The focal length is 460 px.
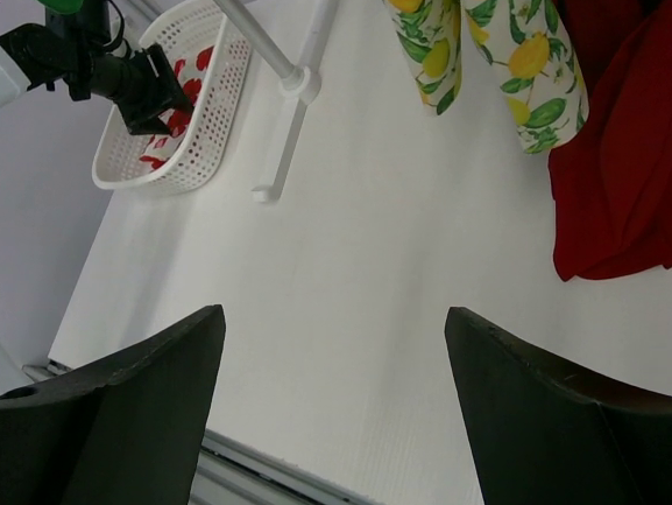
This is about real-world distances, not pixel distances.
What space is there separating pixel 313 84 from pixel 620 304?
0.423 m

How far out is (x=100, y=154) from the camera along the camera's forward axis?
0.758 meters

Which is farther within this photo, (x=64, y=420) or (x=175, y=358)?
(x=175, y=358)

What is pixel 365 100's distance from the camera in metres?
0.534

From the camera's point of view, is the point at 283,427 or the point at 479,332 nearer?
the point at 479,332

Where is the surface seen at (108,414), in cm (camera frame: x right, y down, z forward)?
(-4.0, 2.8, 8.0)

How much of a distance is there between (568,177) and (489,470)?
0.314 metres

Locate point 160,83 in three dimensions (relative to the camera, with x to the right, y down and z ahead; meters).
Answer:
(-0.254, -0.244, 0.653)

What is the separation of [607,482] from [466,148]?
420mm

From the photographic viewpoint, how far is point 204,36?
760 millimetres

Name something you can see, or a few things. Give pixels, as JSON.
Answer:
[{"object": "basket", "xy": [211, 36]}]

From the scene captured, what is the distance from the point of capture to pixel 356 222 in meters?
0.496

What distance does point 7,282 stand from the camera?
2.569ft

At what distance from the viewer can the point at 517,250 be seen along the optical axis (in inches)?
15.80

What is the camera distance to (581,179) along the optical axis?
13.82 inches

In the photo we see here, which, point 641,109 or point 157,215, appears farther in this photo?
point 157,215

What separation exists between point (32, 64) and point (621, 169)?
602 mm

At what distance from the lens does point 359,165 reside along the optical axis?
0.514 metres
